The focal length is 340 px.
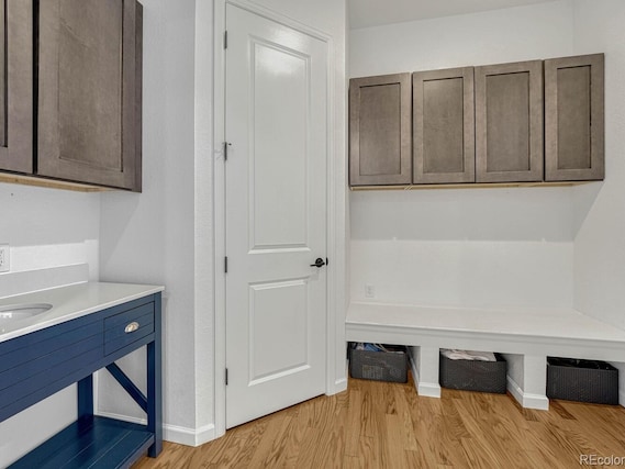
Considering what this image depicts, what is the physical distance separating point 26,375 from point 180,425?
3.18 ft

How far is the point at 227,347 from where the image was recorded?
1.91 m

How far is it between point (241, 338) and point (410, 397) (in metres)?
1.27

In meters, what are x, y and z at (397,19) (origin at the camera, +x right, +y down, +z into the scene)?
(0.71, -1.81, 2.90)

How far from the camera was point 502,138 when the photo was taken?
251cm

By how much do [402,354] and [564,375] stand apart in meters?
1.03

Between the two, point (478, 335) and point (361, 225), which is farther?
point (361, 225)

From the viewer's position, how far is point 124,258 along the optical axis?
6.06 feet

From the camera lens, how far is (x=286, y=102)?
2.13 meters

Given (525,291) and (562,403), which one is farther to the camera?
(525,291)

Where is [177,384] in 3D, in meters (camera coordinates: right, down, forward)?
(-0.73, 0.81, 1.80)

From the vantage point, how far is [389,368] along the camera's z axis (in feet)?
8.51

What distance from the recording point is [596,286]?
252 centimetres

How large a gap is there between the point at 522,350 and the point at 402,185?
137cm

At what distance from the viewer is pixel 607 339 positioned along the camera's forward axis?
7.10 feet

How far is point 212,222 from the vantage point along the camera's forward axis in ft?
6.04

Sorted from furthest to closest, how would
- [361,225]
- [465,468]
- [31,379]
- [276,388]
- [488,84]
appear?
[361,225]
[488,84]
[276,388]
[465,468]
[31,379]

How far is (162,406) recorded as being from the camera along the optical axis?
1.78 m

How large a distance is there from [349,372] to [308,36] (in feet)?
7.95

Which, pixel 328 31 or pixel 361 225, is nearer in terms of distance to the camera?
pixel 328 31

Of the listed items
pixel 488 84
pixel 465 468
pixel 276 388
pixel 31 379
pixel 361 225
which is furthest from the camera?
pixel 361 225

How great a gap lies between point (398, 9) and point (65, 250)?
2.92 meters

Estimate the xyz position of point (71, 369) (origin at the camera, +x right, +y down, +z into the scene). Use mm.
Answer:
(-887, 498, 1223)
